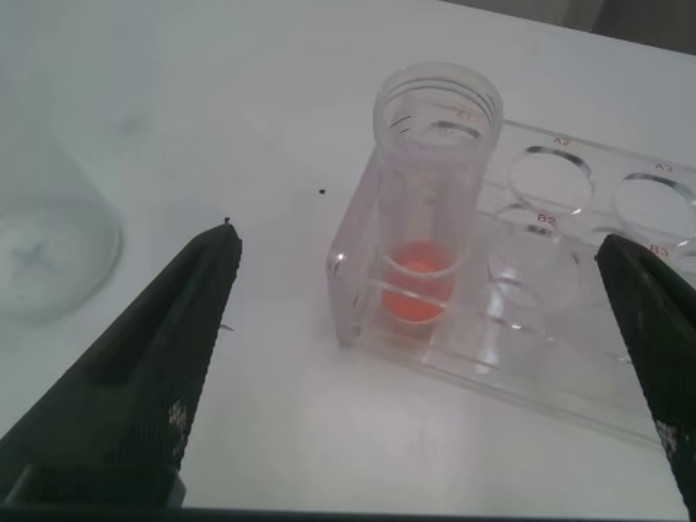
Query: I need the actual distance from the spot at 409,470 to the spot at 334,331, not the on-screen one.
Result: 6.4 cm
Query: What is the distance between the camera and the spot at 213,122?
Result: 26.3 cm
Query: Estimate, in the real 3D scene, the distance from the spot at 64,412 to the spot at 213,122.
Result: 21.6 cm
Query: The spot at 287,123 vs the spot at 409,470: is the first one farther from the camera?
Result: Yes
